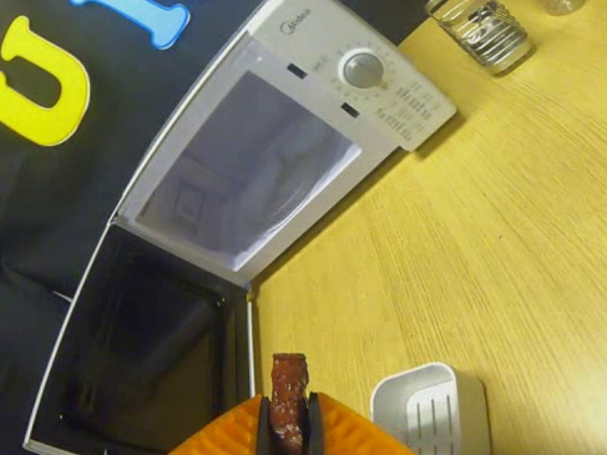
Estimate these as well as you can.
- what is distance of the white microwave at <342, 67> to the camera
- Approximately 14.0 inches.
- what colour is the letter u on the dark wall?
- yellow
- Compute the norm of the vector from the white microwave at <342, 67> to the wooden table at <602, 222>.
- Approximately 10.6 inches.
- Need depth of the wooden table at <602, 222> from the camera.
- Approximately 8.8 inches.
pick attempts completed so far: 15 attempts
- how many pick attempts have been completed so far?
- 15 pick attempts have been completed so far.
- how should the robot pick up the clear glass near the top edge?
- gently, by its sides
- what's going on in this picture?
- a gripper holds a dark reddish-brown object over a wooden table, near a microwave with its door open, a small white container and some glassware.
